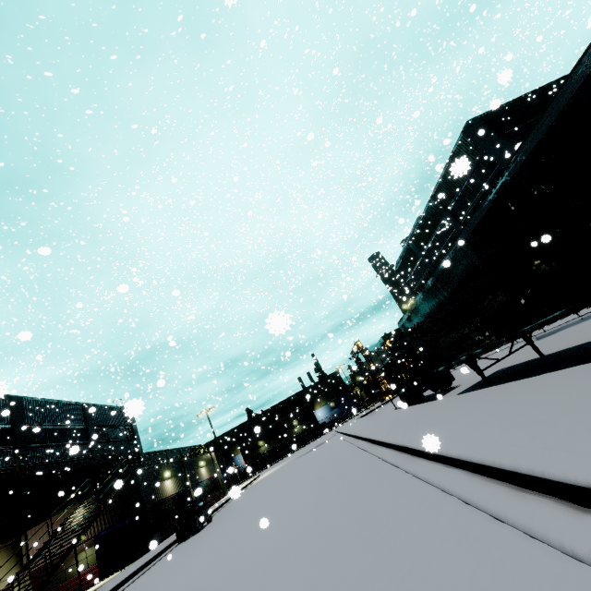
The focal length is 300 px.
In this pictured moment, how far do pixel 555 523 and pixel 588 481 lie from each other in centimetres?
43

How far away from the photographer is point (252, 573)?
5066 millimetres

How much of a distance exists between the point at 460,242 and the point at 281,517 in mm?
8693

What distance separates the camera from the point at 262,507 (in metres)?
11.8

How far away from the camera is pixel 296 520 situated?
6.88 metres

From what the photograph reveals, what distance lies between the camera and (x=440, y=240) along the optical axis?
108 ft

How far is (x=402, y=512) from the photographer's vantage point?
4.07 metres

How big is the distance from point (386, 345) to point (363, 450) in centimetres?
5093

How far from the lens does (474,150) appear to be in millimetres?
23922

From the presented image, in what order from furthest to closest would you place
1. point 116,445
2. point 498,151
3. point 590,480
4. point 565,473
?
1. point 116,445
2. point 498,151
3. point 565,473
4. point 590,480

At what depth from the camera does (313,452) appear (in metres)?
26.9

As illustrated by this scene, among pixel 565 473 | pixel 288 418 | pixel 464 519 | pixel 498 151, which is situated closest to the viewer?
pixel 565 473

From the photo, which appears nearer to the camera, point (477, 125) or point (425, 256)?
point (477, 125)

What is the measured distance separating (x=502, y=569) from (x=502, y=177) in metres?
6.28

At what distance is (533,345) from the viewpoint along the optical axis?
34.7 ft

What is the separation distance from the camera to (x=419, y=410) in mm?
11070

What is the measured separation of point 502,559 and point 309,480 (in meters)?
10.8

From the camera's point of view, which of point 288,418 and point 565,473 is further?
point 288,418

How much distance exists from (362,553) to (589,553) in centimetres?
255

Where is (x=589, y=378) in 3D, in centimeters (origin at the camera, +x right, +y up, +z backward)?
(411, -116, -413)

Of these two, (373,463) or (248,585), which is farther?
(373,463)

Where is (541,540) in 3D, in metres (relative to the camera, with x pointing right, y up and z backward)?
(1.81, -1.81, -2.18)

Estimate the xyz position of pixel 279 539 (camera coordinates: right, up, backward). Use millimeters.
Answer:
(-337, -5098, -6168)
